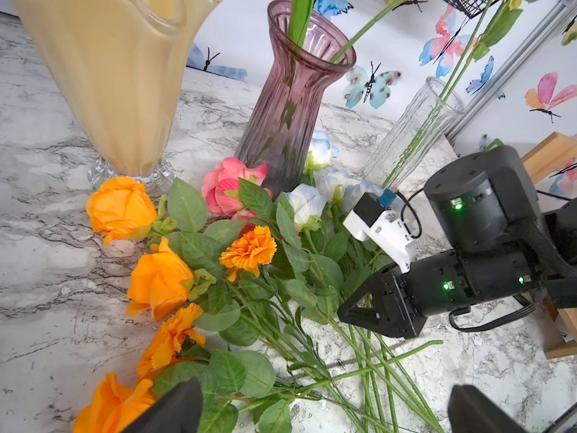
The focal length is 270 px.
Give the horizontal offset in the image from the fingertips to the creamy yellow vase at column 114, row 47.
For the creamy yellow vase at column 114, row 47: 0.142 meters to the left.
Side offset from my fingertips to the orange rose at column 119, row 206?
Roughly 0.200 meters to the left.
With respect to the gripper, is the orange marigold at column 250, row 252 located on the left or on the right?
Hmm, left.
how far left-right is the purple vase at column 276, row 137 relative to the hand
For the purple vase at column 276, row 137: 0.059 meters to the left.
